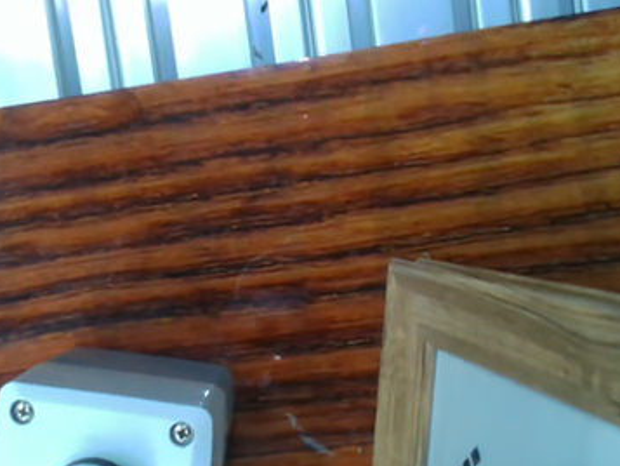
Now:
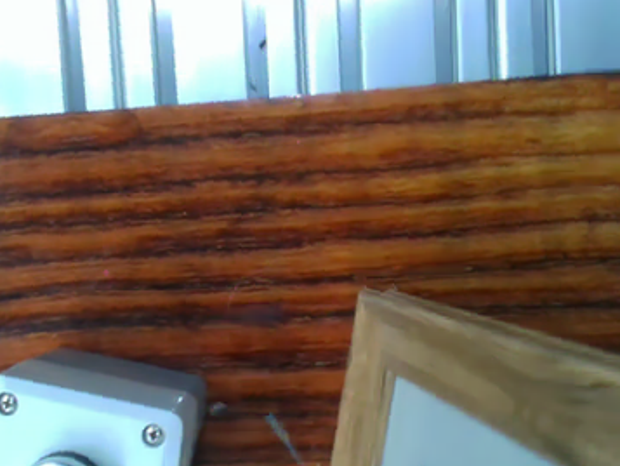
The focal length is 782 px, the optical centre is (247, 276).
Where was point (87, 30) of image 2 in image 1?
[76, 8]
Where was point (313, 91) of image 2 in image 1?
[322, 52]
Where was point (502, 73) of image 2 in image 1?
[525, 16]
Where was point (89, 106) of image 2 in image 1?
[85, 90]
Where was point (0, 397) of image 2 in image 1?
[15, 405]
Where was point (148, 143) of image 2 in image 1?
[150, 123]
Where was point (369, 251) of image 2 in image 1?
[395, 219]
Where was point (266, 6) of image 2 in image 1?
out of view
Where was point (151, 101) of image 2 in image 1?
[150, 79]
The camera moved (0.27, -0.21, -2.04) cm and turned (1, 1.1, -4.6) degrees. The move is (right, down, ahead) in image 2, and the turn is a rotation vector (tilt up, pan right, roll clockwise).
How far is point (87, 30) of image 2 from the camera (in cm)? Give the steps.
Same point in image 1: (76, 8)
Lens distortion: small
With the camera's turn undone = (76, 8) rotated by (-1, -1.1, 4.6) degrees = (83, 9)
Disparity in y = 9 - 30 = -21 px
Pixels from centre = 9 - 276 = -267 px
Depth = (focal length × move down - pixels from centre × move ahead) / disparity = (782 × (-0.21) - (-267) × (-2.04)) / (-21) = (-164.22 - 544.68) / (-21) = -708.9 / (-21) = 33.8 cm
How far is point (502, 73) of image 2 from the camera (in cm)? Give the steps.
Same point in image 1: (525, 16)
Lens distortion: small
With the camera's turn undone = (525, 16) rotated by (-1, -1.1, 4.6) degrees = (526, 55)
Disparity in x = 526 - 502 = 24 px
Pixels from centre = 526 - 247 = 279 px
Depth = (focal length × move right - pixels from centre × move ahead) / disparity = (782 × 0.27 - 279 × (-2.04)) / 24 = (211.14 - (-569.16)) / 24 = 780.3 / 24 = 32.5 cm
